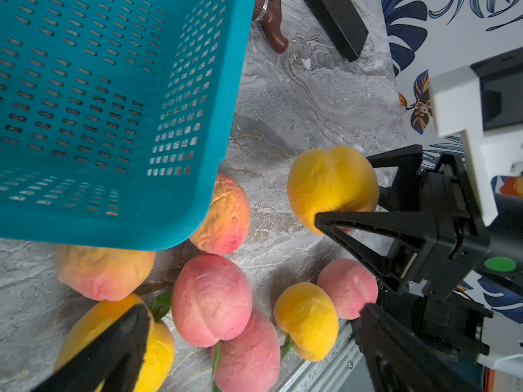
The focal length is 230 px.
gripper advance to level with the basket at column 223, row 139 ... 10 cm
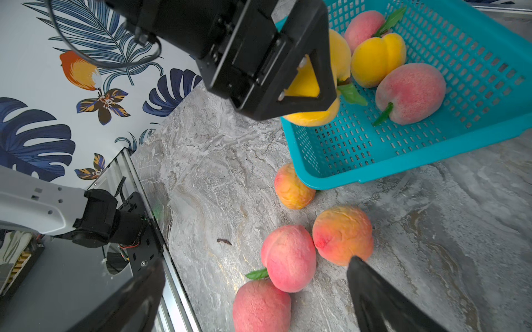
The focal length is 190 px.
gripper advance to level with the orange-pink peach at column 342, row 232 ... 10 cm
